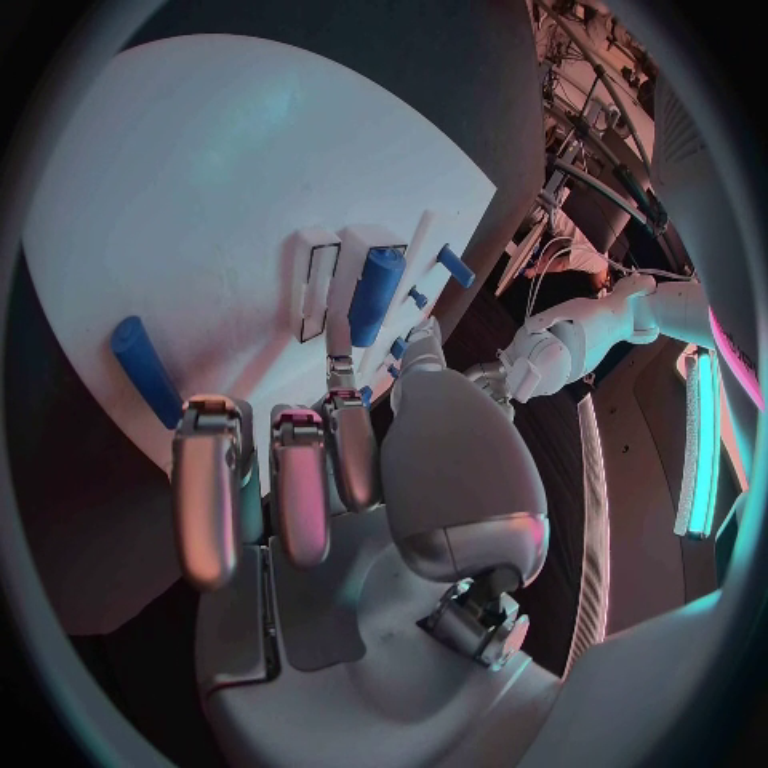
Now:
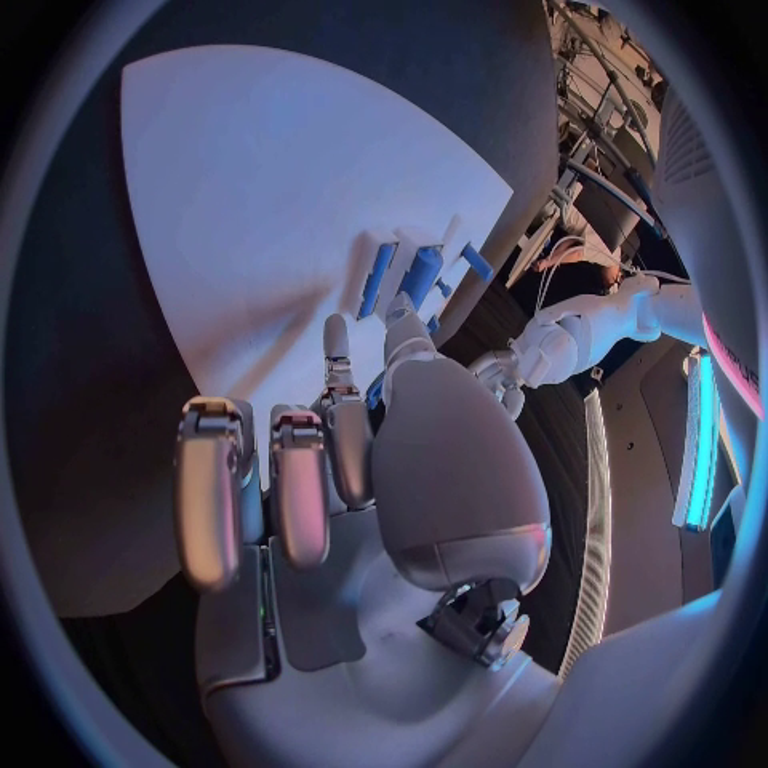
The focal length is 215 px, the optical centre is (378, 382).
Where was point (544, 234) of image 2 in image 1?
[533, 240]
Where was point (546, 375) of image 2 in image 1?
[537, 387]
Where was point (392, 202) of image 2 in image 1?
[331, 193]
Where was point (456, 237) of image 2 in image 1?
[428, 237]
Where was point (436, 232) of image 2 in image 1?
[401, 232]
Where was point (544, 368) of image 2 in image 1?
[534, 381]
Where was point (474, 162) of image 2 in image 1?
[444, 146]
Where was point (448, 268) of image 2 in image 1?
[421, 274]
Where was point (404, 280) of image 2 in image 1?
[357, 290]
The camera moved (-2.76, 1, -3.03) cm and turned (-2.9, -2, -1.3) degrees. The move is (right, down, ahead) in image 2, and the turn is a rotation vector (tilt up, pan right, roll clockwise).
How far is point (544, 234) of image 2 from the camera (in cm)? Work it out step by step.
In image 1: (533, 240)
Lens distortion: too large to triangulate
Depth ~ 115.0 cm
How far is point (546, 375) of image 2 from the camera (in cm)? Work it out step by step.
In image 1: (537, 387)
Lens distortion: too large to triangulate
Depth ~ 30.0 cm
